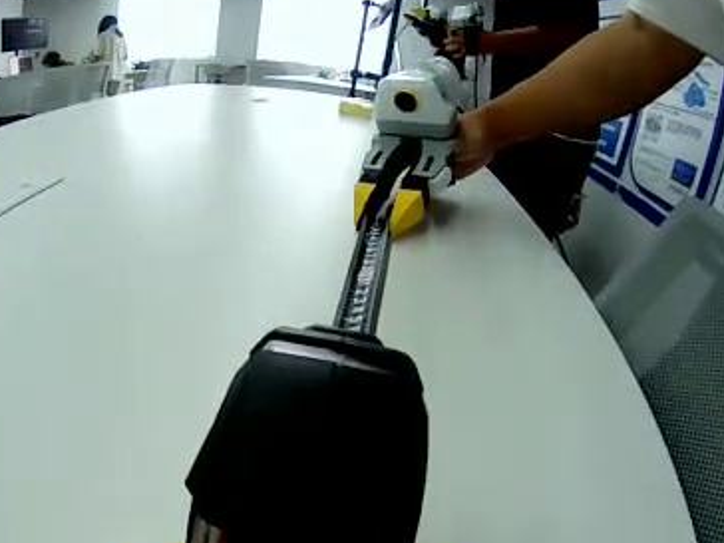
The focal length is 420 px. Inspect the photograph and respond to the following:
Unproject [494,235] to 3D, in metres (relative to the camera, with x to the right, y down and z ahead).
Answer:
(0.146, -0.044, 0.446)

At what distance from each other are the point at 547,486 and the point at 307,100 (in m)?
1.37

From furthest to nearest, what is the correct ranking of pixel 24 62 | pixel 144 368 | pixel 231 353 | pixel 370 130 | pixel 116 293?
pixel 24 62, pixel 370 130, pixel 116 293, pixel 231 353, pixel 144 368

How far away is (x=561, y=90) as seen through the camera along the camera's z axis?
395mm

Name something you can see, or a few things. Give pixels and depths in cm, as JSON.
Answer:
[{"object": "case", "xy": [313, 472], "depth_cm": 6.5}]

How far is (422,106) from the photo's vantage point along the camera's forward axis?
0.38m

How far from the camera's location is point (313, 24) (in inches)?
184.35

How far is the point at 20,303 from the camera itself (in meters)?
0.19

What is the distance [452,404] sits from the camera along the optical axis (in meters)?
0.20

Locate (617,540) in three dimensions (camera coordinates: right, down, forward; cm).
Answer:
(12.7, 11.4, 13.9)

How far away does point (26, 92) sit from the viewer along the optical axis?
1276mm

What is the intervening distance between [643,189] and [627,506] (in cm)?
216.0

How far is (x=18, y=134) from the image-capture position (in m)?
0.63

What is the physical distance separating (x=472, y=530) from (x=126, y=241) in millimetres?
289

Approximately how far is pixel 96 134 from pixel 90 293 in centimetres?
56.1

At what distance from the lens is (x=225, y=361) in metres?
0.19

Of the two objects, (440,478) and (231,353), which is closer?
(440,478)

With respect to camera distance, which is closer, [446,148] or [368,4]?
[446,148]
